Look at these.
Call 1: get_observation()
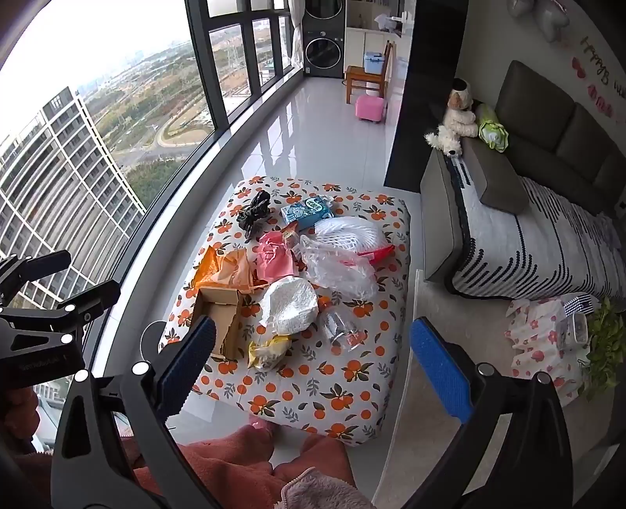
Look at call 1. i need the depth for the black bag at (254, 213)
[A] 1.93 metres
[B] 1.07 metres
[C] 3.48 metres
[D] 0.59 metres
D
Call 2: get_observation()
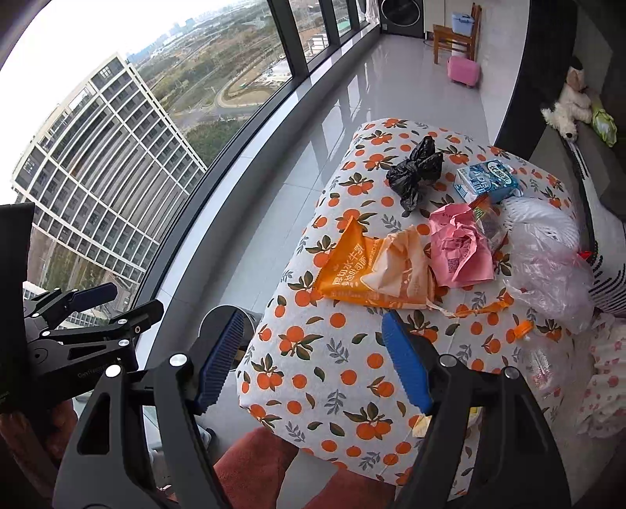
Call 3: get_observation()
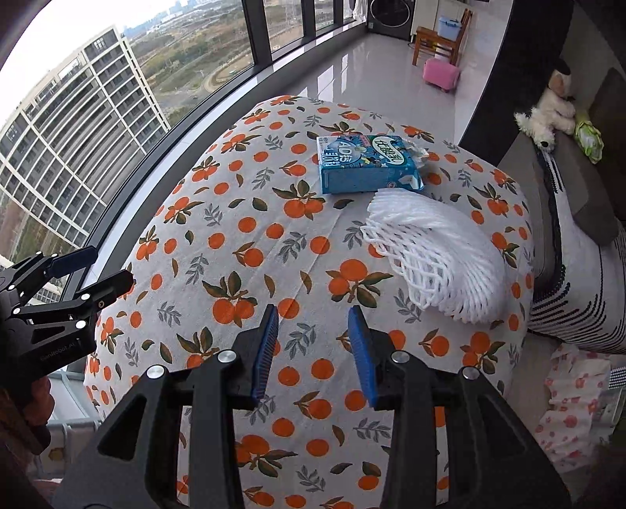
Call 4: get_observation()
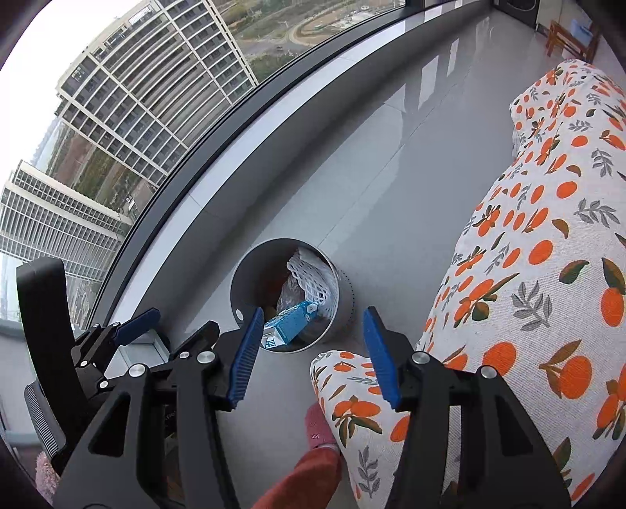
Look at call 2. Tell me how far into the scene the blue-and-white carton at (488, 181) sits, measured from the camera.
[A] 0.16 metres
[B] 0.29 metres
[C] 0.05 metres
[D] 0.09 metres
B
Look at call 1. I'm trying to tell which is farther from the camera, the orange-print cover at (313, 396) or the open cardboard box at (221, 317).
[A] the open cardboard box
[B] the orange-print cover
A
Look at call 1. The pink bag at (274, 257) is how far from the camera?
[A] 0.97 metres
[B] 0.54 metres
B
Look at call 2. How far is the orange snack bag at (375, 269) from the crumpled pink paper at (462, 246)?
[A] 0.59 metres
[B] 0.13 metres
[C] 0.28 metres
B
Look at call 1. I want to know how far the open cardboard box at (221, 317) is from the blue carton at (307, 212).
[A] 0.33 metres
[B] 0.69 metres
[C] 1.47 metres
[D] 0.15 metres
A
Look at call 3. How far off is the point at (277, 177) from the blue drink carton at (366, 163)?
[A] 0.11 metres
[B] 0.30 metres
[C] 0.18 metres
A
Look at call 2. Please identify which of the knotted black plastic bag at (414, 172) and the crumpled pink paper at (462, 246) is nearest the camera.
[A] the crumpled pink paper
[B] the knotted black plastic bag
A
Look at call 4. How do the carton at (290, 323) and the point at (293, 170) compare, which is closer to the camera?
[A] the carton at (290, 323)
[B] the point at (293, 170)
A
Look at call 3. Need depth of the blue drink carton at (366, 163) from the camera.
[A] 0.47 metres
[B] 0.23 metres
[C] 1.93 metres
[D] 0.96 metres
B
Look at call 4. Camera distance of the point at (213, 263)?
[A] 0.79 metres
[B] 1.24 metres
A
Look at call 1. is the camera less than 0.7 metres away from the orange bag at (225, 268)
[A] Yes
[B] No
A
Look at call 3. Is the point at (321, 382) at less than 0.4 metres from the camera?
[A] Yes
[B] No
A
